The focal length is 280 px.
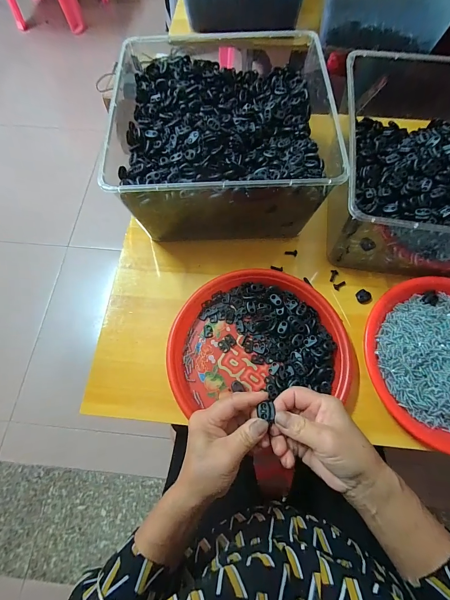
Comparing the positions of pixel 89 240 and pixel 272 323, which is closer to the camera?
pixel 272 323

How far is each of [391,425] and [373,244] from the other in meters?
0.26

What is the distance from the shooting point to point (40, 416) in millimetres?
976

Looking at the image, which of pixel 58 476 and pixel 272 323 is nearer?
pixel 272 323

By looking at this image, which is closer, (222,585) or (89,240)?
(222,585)

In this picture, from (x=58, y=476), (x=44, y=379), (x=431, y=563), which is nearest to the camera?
(x=431, y=563)

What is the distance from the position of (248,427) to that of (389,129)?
52.6 centimetres

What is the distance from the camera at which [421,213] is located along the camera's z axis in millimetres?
417

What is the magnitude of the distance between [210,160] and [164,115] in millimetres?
139

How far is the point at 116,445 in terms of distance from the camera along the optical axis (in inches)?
38.96

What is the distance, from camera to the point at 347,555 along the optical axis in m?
0.32

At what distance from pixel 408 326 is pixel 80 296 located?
46.54 inches

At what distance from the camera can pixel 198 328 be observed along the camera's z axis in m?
0.41

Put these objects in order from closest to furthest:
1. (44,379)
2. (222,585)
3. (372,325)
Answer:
(222,585) → (372,325) → (44,379)

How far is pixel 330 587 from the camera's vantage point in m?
0.22

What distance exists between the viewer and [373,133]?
0.48m

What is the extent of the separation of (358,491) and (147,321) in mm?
321

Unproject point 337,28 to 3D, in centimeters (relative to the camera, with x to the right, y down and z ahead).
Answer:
(25.0, -60.0, 62.8)

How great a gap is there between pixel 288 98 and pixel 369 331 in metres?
0.38

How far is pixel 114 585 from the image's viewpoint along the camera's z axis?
266 millimetres

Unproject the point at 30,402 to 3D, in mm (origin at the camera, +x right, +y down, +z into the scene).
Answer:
(-652, 344, 950)

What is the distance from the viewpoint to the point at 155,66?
45.0cm

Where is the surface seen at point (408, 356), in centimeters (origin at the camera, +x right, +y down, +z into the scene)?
(23.6, 7.3, 36.4)
